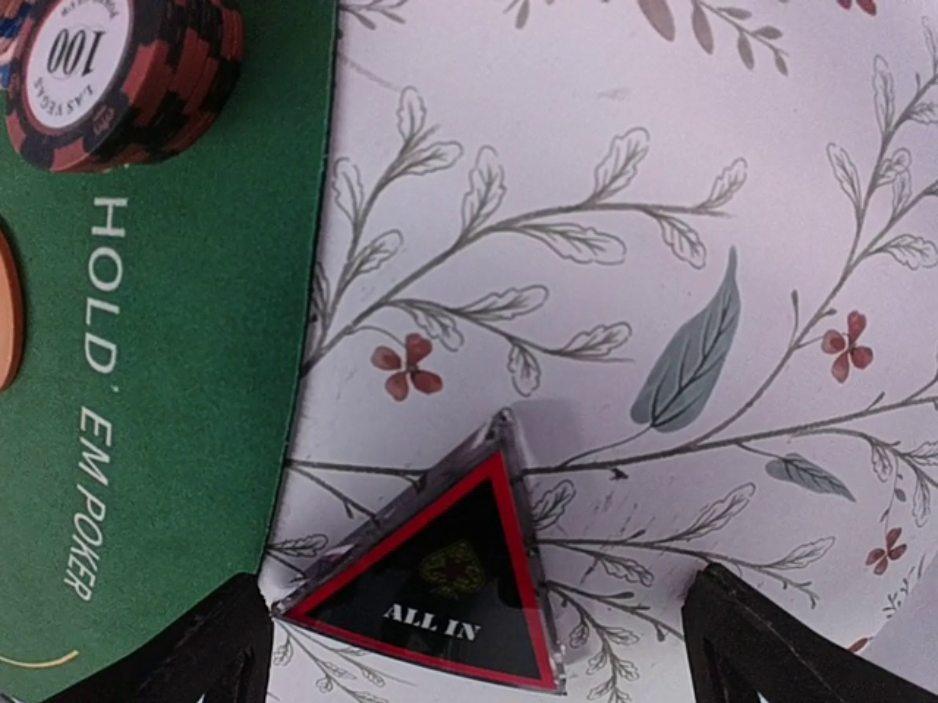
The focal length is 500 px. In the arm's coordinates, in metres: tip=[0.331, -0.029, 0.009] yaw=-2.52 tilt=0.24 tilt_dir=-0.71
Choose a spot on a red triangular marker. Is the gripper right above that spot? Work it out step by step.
Red triangular marker: pixel (431, 586)
Going straight down, the gripper lands at: (477, 604)
Gap right in the picture ≈ -0.008 m
Gap up in the picture ≈ 0.009 m
Picture right, in the arm's axes = (cos(yaw), sin(yaw)) = (cos(-2.52), sin(-2.52)) = (-0.813, -0.582)
Picture up, in the arm's axes = (-sin(yaw), cos(yaw)) = (0.582, -0.813)
Move = gap right × picture right + gap up × picture up = -0.008 × (-0.813, -0.582) + 0.009 × (0.582, -0.813) = (0.012, -0.003) m
New position = tip + move = (0.331, -0.029) + (0.012, -0.003) = (0.343, -0.032) m
Distance to move = √(0.012² + (-0.003)²) = 0.012 m
Lined up (within 0.02 m)? 0.012 < 0.02, so yes
